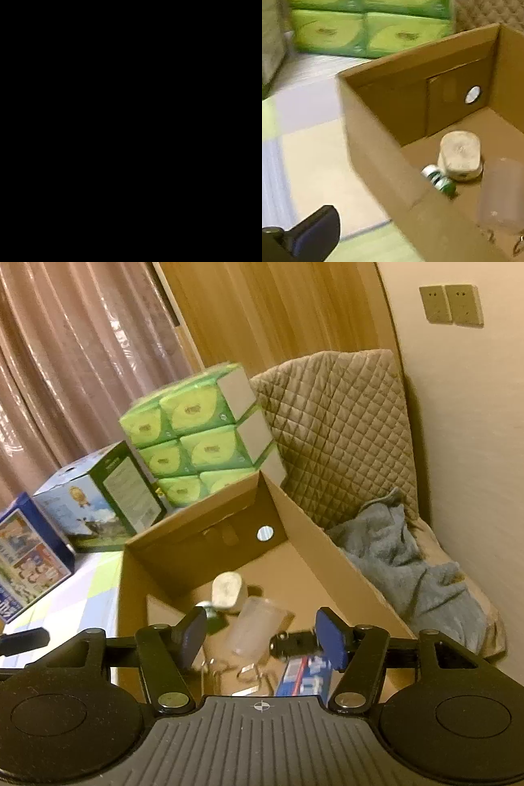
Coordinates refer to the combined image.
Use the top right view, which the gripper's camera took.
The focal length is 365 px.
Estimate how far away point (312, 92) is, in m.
0.506
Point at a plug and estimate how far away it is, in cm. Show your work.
Location: (459, 154)
Endpoints: (459, 130), (459, 183)
Size in pixels = 183 - 130 = 53 px
True size ≈ 5.7 cm
Depth = focal length * true size / size in pixels = 365 * 5.7 / 53 = 39.3 cm
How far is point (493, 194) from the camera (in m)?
0.361
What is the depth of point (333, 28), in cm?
54.4
